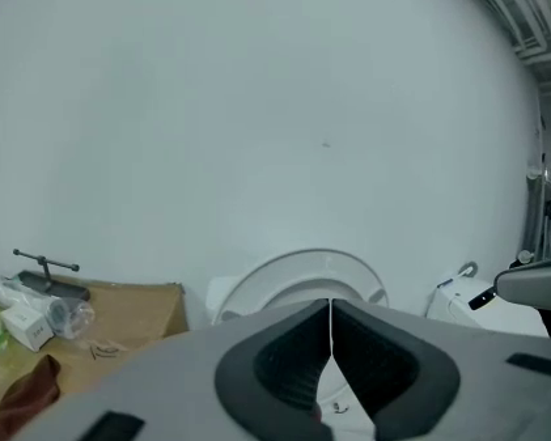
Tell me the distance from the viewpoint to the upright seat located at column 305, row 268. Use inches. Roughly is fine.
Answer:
about 13 in
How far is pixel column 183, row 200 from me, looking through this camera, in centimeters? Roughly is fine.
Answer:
about 49 cm
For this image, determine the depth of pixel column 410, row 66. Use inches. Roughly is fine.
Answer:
about 20 in
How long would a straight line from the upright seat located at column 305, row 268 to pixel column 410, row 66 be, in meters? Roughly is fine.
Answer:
about 0.81 m
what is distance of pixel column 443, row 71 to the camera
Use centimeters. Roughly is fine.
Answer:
about 52 cm
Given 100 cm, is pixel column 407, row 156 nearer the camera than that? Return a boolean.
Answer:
true
